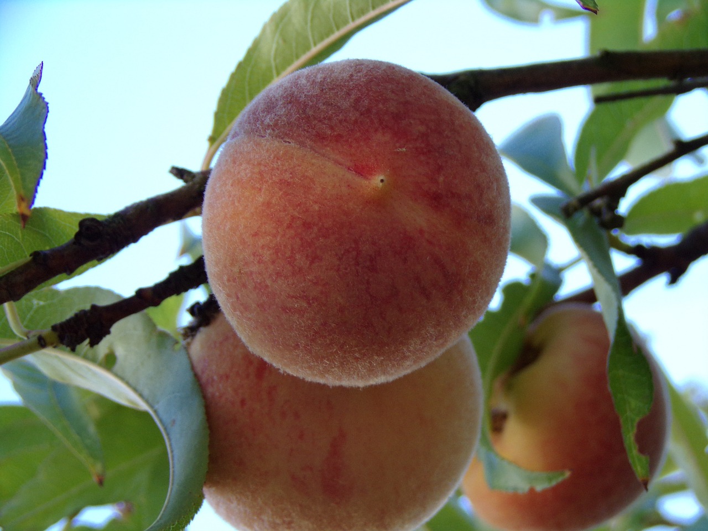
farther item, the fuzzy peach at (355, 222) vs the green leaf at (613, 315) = green leaf
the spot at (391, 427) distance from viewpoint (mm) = 275
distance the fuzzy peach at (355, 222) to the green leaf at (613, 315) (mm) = 100
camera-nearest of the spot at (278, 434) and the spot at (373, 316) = spot at (373, 316)
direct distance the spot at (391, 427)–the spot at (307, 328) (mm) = 58
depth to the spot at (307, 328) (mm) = 229
